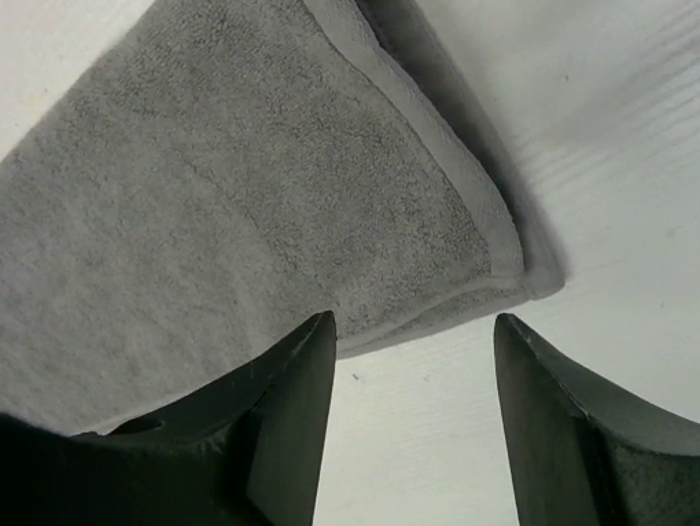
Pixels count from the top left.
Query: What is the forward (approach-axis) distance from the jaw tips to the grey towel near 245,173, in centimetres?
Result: 10.1 centimetres forward.
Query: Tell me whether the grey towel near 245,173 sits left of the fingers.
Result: Yes
